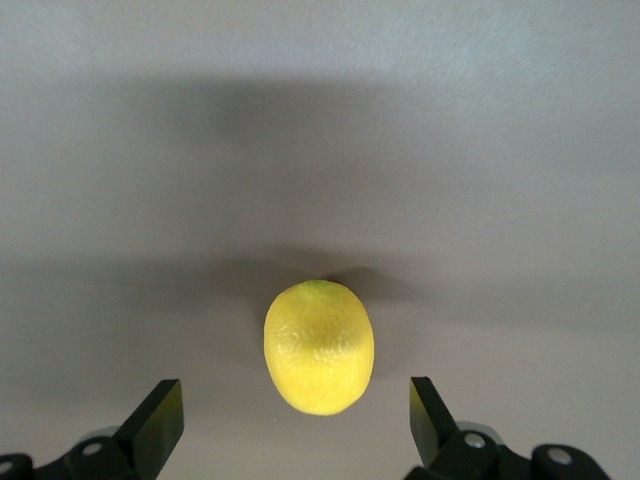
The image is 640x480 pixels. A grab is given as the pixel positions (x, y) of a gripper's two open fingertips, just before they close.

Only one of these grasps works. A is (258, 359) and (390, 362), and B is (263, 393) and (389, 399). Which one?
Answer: A

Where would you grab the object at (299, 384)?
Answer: [[247, 327], [392, 349]]

